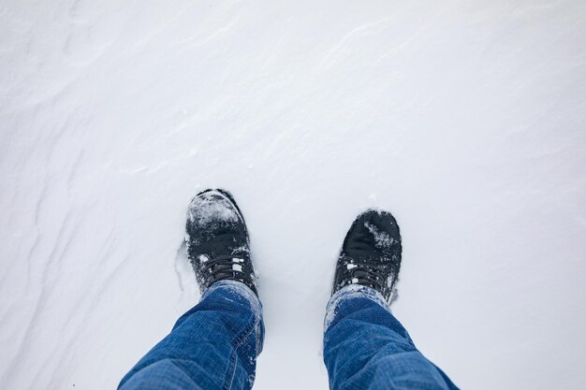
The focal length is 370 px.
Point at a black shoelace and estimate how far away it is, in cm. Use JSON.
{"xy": [223, 268], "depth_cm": 60.1}
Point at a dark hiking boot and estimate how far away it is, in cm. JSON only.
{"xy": [218, 240], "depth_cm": 61.8}
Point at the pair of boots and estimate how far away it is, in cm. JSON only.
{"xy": [234, 247], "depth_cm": 60.8}
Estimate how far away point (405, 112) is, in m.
0.583
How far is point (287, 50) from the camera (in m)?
0.574
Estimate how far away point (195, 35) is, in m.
0.575
